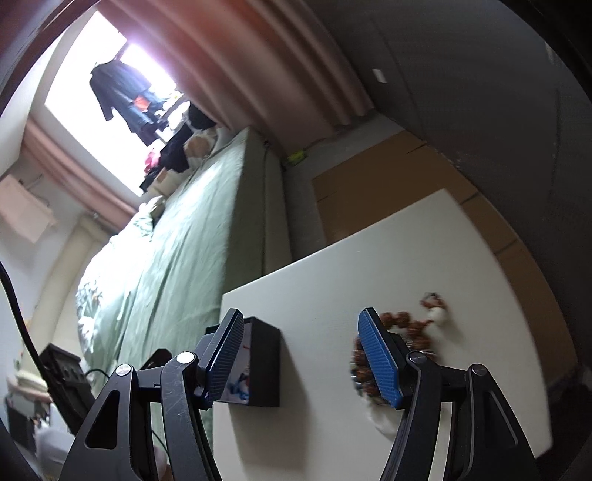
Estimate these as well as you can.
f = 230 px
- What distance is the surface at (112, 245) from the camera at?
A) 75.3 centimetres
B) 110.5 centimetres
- B)
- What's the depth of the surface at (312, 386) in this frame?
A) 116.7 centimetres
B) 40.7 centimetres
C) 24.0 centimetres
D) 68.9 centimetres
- C)
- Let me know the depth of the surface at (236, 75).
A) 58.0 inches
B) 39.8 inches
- B)
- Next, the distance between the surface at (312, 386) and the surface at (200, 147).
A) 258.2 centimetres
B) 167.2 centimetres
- B)
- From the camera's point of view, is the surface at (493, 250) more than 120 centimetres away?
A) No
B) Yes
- A)
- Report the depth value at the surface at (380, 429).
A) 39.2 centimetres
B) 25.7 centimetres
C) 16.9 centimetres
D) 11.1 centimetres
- C)
